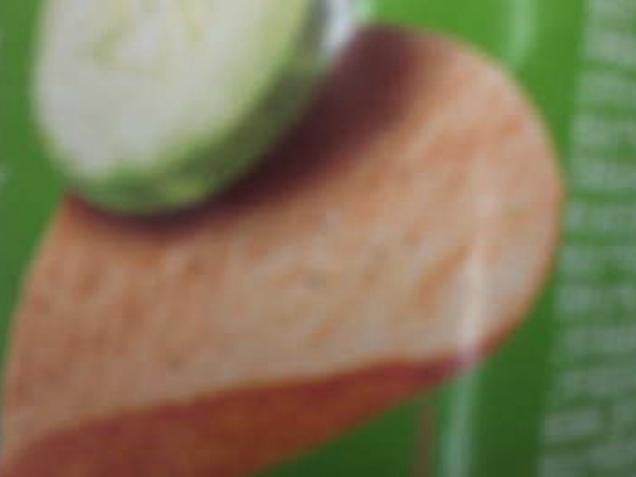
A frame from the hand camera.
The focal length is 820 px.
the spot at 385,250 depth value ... 4 centimetres
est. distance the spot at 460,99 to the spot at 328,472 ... 2 centimetres
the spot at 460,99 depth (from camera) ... 4 centimetres
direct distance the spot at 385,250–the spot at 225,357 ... 1 centimetre
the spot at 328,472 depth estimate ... 4 centimetres
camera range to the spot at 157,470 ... 5 centimetres
